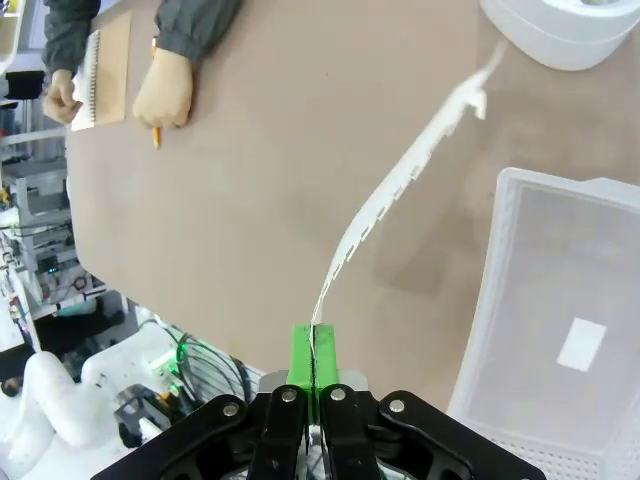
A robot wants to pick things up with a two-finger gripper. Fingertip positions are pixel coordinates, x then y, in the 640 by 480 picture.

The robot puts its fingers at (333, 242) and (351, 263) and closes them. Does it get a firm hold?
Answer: Yes

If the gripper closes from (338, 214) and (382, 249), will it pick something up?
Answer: No

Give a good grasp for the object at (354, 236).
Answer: [[323, 237], [366, 268]]

